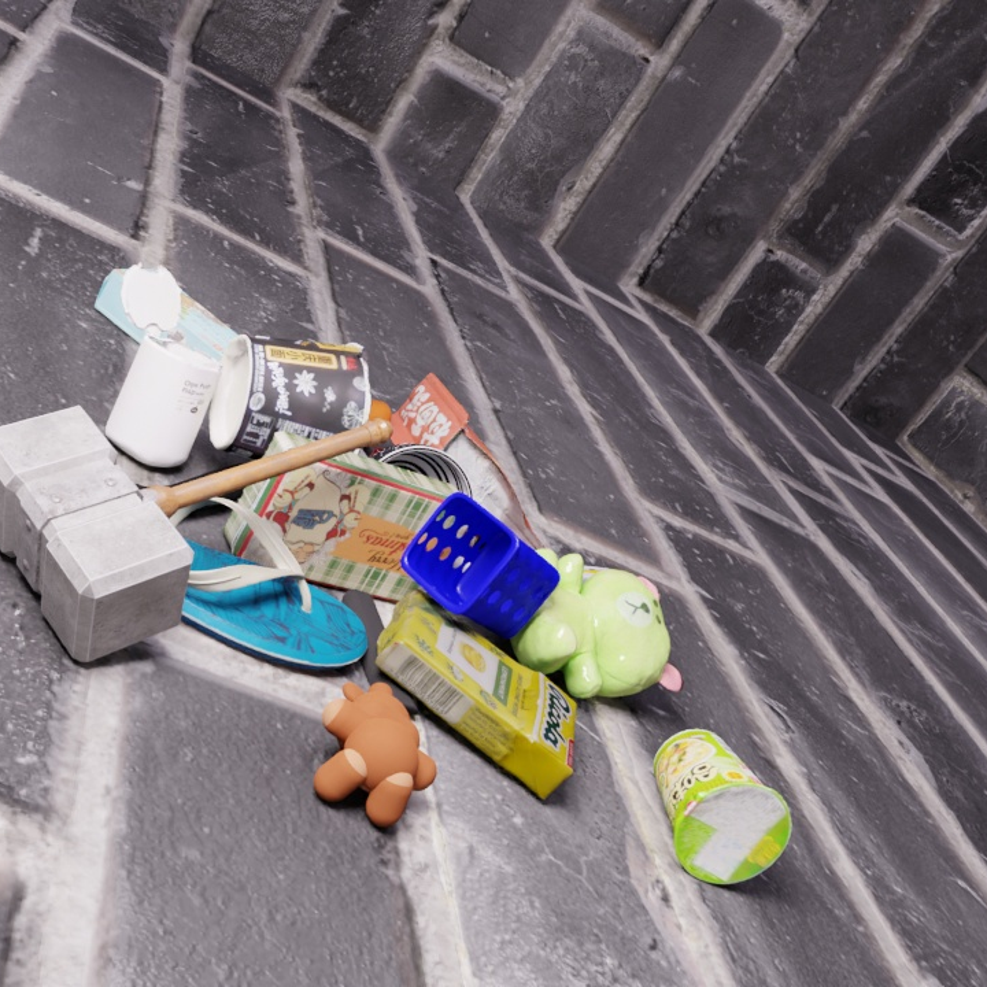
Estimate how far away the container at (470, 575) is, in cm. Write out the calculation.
Edge pixels: (422, 525), (535, 615)
True size across the view ≈ 12.6 cm
Size in the image = √((535 − 422)² + (615 − 525)²) = 144 px
Focal length ≈ 1260 px
Distance from the camera = focal length × true size / size in the image = 1260 × 12.6 / 144 = 110.2 cm
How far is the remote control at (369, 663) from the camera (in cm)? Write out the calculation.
Edge pixels: (361, 591), (413, 718)
True size across the view ≈ 11.3 cm
Size in the image = √((413 − 361)² + (718 − 591)²) = 137 px
Distance from the camera = focal length × true size / size in the image = 1260 × 11.3 / 137 = 103.9 cm
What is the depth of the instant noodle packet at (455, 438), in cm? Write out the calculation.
Edge pixels: (409, 393), (542, 546)
True size across the view ≈ 21.9 cm
Size in the image = √((542 − 409)² + (546 − 393)²) = 203 px
Distance from the camera = focal length × true size / size in the image = 1260 × 21.9 / 203 = 135.9 cm
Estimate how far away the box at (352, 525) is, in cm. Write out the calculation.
Edge pixels: (224, 522), (411, 590)
True size across the view ≈ 17.3 cm
Size in the image = √((411 − 224)² + (590 − 522)²) = 199 px
Distance from the camera = focal length × true size / size in the image = 1260 × 17.3 / 199 = 109.5 cm
